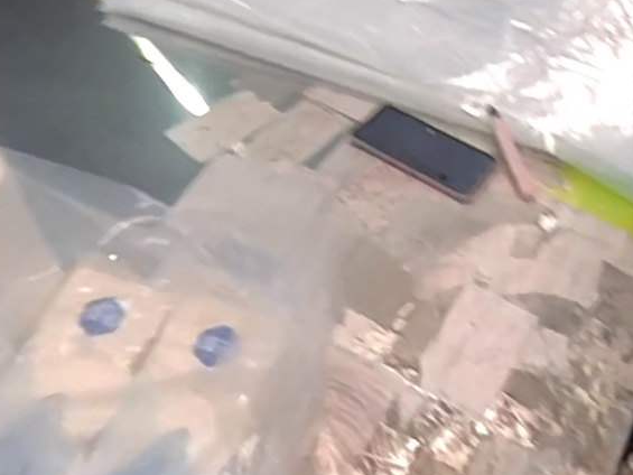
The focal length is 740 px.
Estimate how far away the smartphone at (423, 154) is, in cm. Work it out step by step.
Opposite edges: (366, 120), (485, 182)
Real span parallel to the image plane ≈ 15.9 cm
Span in pixels = √((485 − 366)² + (182 − 120)²) = 134 px
Distance from the camera = focal length × real span ÷ span in pixels = 740 × 15.9 ÷ 134 = 87.8 cm
